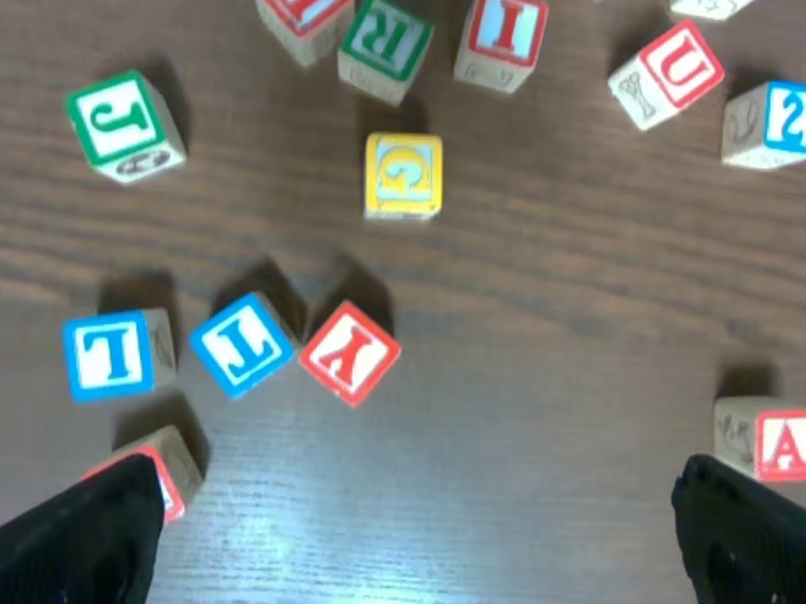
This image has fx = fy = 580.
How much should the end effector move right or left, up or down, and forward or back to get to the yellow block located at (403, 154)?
0.4 centimetres to the left / 1.8 centimetres up / 15.7 centimetres forward
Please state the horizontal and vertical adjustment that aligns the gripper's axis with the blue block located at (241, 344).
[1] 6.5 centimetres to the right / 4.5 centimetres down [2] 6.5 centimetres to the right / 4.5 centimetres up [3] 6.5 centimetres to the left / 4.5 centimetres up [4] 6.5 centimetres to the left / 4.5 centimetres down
[4]
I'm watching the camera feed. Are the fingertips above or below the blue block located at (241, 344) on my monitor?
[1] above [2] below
[2]
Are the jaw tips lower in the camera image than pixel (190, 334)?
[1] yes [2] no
[1]
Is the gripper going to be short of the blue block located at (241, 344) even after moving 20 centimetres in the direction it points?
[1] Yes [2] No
[2]
